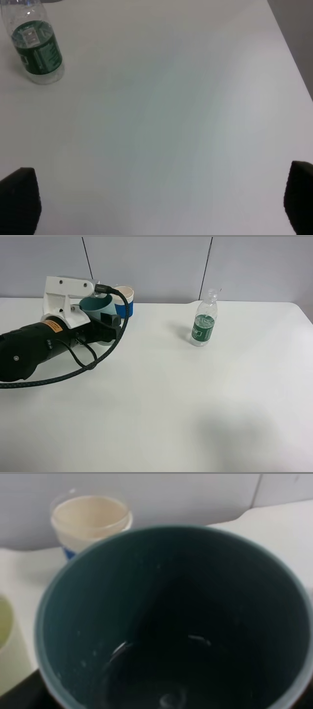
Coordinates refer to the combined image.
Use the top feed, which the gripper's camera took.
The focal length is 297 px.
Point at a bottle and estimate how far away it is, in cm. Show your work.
Pixel: (36, 47)
Endpoints: (14, 46), (53, 31)
Apparent span = sqrt((53 - 14)^2 + (46 - 31)^2) = 42 px
Actual span ≈ 5.1 cm
Distance from the camera = focal length * actual span / apparent span = 297 * 5.1 / 42 = 36.1 cm
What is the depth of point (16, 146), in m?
0.38
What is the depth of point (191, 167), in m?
0.38
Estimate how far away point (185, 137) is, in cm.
40.7
